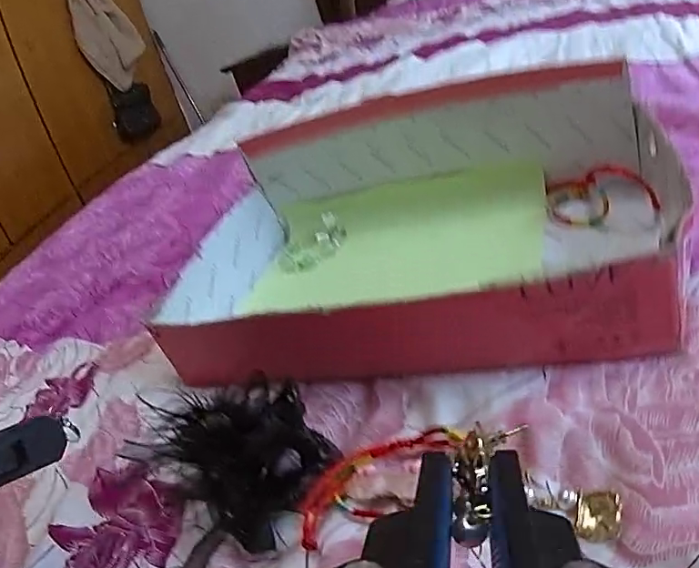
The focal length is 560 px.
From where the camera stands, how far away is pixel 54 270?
1.971 feet

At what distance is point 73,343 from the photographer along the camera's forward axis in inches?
16.94

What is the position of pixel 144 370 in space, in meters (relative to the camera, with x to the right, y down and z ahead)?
(-0.136, 0.053, 0.345)

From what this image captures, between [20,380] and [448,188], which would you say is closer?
[448,188]

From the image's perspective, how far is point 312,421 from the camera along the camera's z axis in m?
0.257

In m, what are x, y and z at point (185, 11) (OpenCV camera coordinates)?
(-0.808, -1.245, 2.293)

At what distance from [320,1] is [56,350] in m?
1.989

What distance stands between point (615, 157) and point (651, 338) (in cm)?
15.7

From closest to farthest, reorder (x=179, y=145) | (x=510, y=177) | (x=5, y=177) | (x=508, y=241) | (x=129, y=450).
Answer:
(x=129, y=450)
(x=508, y=241)
(x=510, y=177)
(x=179, y=145)
(x=5, y=177)

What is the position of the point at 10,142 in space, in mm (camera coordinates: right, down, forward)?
(-1302, -541, 1782)

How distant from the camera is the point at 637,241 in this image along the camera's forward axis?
0.265 m

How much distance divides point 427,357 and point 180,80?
8.696 ft

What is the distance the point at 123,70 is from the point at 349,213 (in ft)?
7.376

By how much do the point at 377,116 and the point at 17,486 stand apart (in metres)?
0.325

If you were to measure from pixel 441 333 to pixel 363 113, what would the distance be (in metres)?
0.183

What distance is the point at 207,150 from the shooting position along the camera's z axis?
2.645ft

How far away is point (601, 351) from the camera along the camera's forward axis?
211 mm

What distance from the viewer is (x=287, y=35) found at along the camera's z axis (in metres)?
2.229

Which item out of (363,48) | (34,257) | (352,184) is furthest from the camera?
(363,48)

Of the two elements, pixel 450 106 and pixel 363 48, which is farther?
pixel 363 48

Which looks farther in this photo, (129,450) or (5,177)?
(5,177)

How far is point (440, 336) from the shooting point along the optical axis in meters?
0.230

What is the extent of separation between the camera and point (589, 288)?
19.5cm
